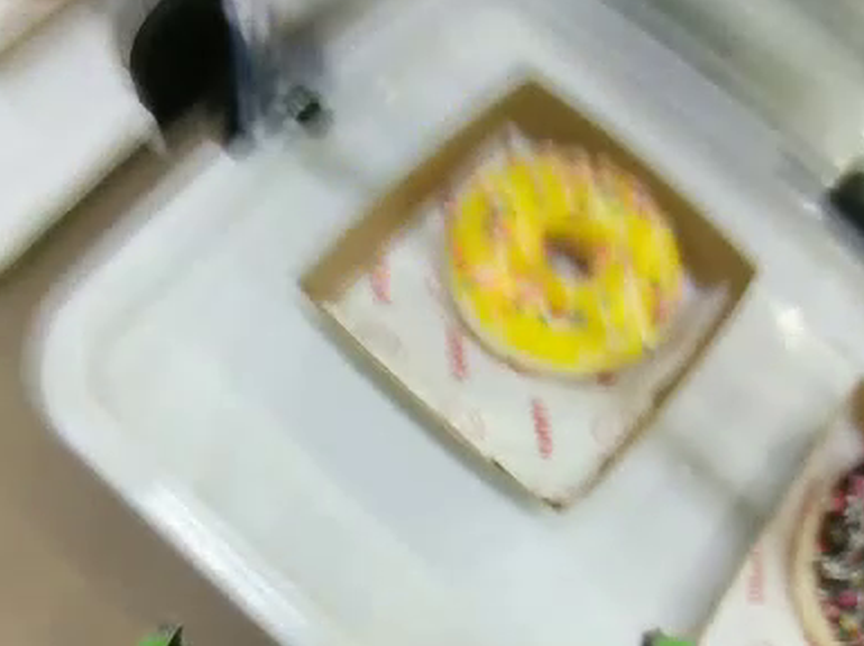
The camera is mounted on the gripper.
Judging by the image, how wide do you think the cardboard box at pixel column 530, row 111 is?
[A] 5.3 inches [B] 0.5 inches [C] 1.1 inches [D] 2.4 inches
[A]
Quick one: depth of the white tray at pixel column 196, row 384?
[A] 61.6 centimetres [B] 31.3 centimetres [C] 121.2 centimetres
[B]
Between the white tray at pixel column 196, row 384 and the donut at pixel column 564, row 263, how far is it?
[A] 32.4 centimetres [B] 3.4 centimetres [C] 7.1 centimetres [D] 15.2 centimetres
[D]
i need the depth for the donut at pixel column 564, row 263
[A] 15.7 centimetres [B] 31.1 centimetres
[B]
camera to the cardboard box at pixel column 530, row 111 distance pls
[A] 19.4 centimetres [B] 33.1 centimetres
[B]
